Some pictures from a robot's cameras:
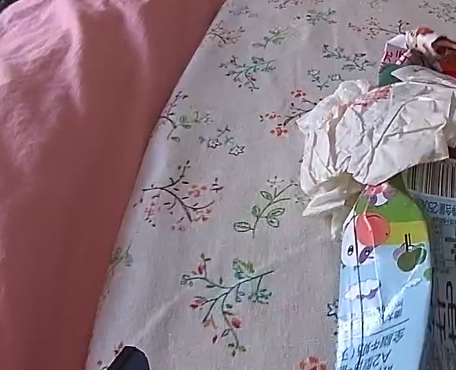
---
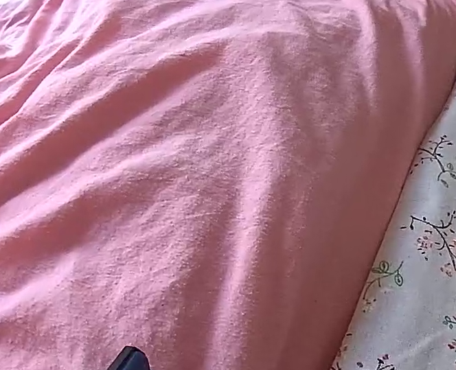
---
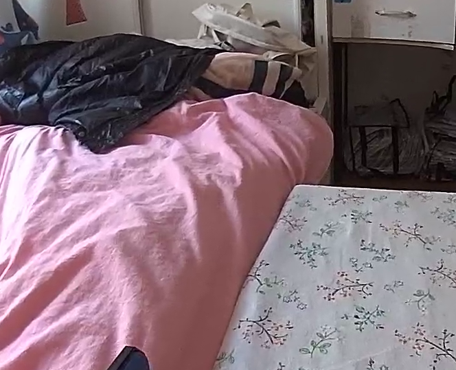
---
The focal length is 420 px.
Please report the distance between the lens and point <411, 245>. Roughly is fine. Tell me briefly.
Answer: 474 millimeters or so.
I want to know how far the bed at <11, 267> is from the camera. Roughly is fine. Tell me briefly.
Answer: Somewhere near 409 millimeters.
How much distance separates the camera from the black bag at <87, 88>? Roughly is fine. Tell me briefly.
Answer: Looks like 944 millimeters.
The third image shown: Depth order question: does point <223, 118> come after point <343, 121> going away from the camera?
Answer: nope
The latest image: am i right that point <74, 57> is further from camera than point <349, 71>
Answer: nope
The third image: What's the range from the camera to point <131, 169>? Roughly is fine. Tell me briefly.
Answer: About 629 millimeters.
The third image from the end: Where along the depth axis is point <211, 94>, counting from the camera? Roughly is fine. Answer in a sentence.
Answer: Its depth is about 317 millimeters.
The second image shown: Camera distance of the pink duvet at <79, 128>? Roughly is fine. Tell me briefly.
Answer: Depth: 226 millimeters.
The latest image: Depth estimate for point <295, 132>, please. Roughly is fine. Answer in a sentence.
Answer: I'd say 798 millimeters.
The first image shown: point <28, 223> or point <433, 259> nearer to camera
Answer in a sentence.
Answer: Pretty sure it's point <433, 259>.
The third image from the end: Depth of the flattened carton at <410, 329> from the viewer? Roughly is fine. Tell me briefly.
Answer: 118 millimeters from the camera.
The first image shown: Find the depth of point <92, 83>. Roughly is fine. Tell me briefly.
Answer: Roughly 306 millimeters.
